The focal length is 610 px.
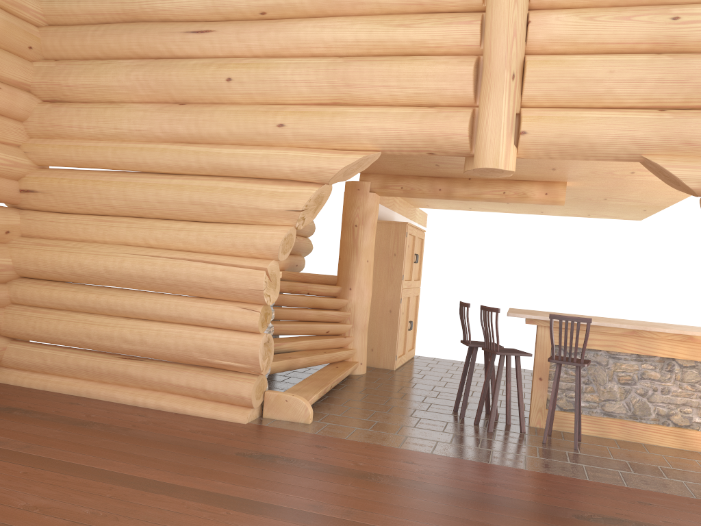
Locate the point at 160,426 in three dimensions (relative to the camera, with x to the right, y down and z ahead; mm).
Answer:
(-1765, 1517, 5641)

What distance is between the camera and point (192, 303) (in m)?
6.22

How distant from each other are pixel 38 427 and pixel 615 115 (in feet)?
18.6

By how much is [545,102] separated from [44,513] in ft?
16.2

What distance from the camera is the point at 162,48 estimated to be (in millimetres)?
6475

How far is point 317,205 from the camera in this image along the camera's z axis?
20.5 feet

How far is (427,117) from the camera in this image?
5.58m

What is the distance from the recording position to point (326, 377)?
7656 mm

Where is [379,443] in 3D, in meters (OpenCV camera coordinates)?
(0.27, 1.69, 5.69)

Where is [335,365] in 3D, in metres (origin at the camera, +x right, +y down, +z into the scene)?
(-0.22, 1.46, 8.63)

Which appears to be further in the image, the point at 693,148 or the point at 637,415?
the point at 637,415

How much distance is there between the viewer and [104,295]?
650cm

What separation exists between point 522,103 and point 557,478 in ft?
10.7

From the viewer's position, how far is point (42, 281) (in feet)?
22.4

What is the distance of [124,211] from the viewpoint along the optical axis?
6577 mm

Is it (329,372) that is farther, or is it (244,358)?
(329,372)

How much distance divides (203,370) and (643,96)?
484 cm

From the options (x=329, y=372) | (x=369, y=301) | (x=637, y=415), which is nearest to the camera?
(x=637, y=415)

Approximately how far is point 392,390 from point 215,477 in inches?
158

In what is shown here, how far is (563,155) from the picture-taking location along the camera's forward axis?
5.35m

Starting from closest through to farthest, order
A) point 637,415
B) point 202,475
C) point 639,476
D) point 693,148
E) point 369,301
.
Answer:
point 202,475, point 693,148, point 639,476, point 637,415, point 369,301

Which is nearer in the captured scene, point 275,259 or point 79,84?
point 275,259

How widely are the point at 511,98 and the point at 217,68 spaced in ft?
9.67
